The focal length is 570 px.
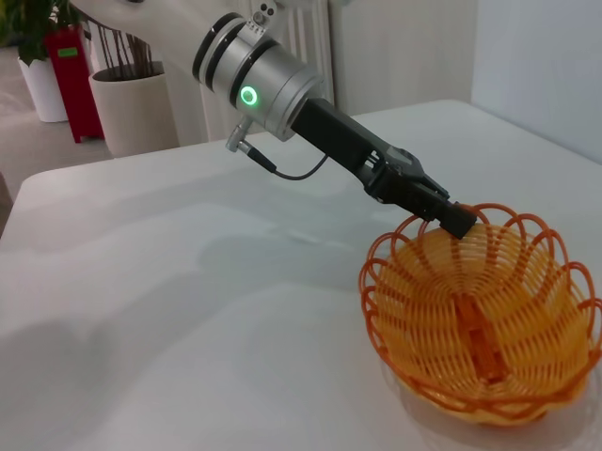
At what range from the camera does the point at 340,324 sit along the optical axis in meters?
0.405

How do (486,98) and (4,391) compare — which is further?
(486,98)

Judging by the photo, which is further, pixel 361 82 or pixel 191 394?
pixel 361 82

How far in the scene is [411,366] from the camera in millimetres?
333

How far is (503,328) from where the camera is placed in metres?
0.354

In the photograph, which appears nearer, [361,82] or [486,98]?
[486,98]

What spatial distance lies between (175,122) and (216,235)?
72.46 inches

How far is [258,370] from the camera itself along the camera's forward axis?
37.0 cm

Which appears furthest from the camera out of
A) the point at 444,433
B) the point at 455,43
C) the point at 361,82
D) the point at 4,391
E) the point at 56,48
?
the point at 56,48

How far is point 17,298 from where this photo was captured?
47.3 cm

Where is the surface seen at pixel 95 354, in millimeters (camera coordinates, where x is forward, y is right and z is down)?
(400, -147, 89)

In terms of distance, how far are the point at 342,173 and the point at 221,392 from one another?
1.131ft

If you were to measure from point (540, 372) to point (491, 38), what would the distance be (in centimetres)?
55.3

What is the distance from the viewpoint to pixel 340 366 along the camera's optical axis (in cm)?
36.6

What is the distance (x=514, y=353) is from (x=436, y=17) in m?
1.102

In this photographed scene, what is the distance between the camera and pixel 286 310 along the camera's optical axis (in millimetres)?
425

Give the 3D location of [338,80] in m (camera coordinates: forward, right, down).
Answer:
(2.062, 0.113, -0.529)

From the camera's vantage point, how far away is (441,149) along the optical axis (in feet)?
2.231

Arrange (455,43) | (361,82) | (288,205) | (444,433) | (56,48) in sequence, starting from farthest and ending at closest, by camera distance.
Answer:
(56,48) → (361,82) → (455,43) → (288,205) → (444,433)

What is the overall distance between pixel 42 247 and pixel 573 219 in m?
0.489

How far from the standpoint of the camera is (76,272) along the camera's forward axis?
1.643ft

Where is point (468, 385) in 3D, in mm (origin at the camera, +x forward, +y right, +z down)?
(324, 92, 90)

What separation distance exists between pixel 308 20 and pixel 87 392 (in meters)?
1.784
